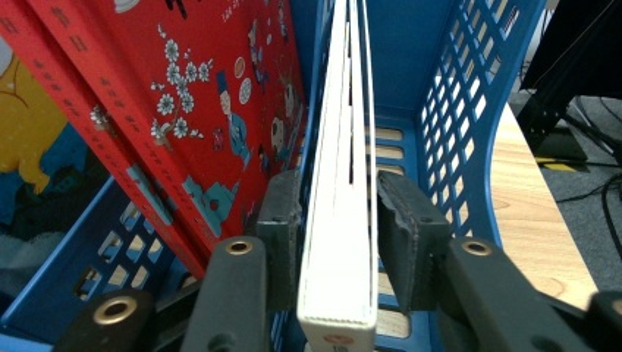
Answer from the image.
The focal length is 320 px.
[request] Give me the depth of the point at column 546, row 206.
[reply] The depth is 248mm.
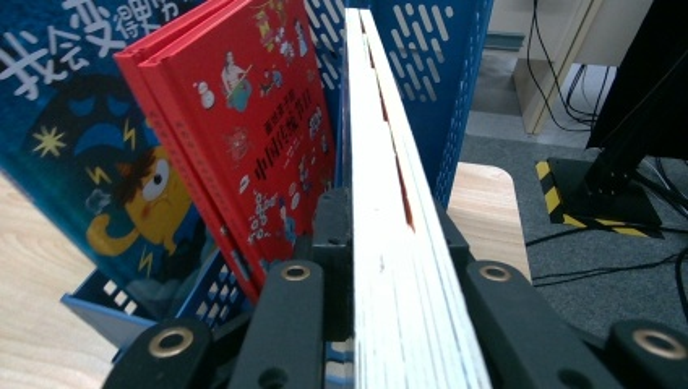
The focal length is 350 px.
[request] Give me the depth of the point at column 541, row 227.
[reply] The depth is 1175mm.
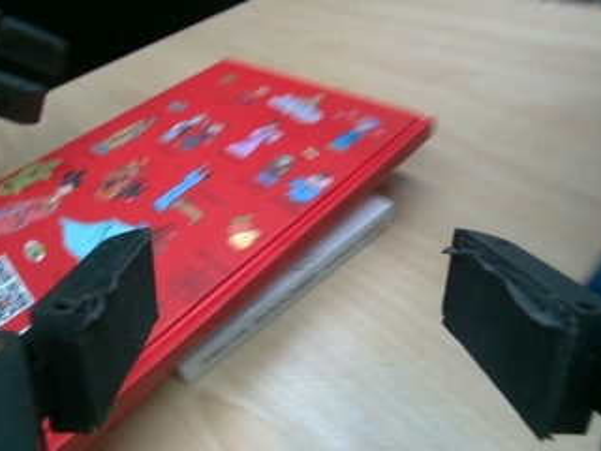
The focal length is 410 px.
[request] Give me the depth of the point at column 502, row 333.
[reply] The depth is 77mm.
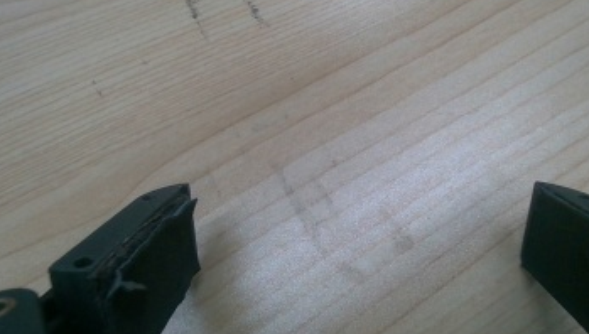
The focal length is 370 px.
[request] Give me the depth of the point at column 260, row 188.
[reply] The depth is 113mm.
